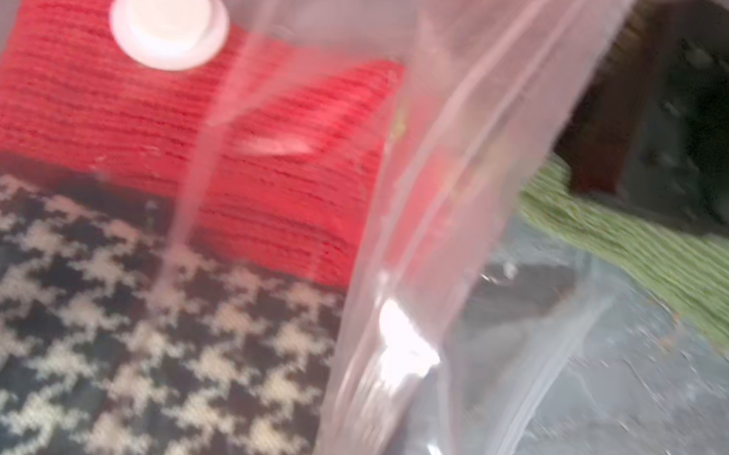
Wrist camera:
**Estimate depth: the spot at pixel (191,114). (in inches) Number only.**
8.9

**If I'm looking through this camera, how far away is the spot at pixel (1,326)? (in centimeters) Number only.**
17.6

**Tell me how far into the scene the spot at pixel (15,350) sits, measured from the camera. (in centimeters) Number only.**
17.4

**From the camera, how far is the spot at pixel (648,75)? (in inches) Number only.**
6.8

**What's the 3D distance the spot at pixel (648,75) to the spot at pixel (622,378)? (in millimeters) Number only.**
161

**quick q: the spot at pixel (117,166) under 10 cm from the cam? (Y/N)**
N.

